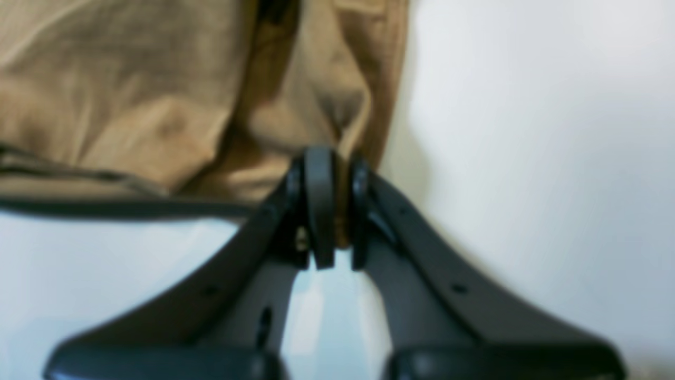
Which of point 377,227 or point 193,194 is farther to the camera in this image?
point 193,194

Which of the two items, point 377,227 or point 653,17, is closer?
point 377,227

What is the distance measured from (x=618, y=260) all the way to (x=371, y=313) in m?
0.112

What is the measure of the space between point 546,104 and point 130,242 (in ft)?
0.638

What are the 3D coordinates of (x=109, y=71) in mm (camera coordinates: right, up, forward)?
(-97, 50, 121)

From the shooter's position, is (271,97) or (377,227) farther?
(271,97)

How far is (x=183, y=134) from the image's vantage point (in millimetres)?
122

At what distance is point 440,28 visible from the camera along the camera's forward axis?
0.404 feet

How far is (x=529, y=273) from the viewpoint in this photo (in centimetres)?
12.8

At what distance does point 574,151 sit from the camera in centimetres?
12.4

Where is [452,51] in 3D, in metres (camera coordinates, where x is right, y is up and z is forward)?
(0.049, 0.060, 0.124)

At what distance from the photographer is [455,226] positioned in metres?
0.128

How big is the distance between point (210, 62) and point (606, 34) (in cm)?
16.8

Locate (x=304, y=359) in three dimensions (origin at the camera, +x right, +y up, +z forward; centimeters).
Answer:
(-1.6, -7.8, 13.3)

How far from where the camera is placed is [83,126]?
125 millimetres

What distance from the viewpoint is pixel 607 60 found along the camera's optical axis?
12.2 centimetres

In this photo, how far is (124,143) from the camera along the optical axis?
0.400ft

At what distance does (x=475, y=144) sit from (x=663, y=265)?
3.95 inches

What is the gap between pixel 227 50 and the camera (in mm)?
118

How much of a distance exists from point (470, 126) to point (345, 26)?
6.7 centimetres

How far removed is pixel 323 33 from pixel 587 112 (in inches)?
4.59
